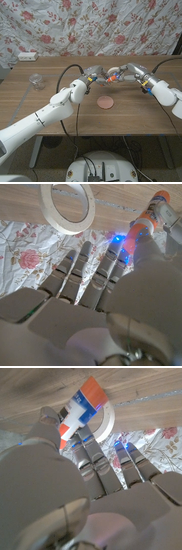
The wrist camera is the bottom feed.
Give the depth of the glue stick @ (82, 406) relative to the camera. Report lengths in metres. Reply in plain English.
The distance between the lens and the glue stick @ (82, 406) is 0.120 m.
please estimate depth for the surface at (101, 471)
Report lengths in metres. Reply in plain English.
Relative to the camera, the surface at (101, 471) sits at a depth of 0.117 m.
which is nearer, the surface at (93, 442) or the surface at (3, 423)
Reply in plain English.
In the depth comparison of the surface at (93, 442) and the surface at (3, 423), the closer one is the surface at (93, 442).
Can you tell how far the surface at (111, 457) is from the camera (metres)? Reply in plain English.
The camera is separated from the surface at (111, 457) by 0.609 m.
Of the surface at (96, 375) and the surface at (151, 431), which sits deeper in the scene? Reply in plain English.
Of the surface at (96, 375) and the surface at (151, 431), the one farther from the camera is the surface at (151, 431).
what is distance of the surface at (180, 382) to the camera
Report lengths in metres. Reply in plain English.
The photo places the surface at (180, 382) at a depth of 0.202 m.
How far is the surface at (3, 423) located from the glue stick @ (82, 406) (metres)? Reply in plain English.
The surface at (3, 423) and the glue stick @ (82, 406) are 0.625 m apart.
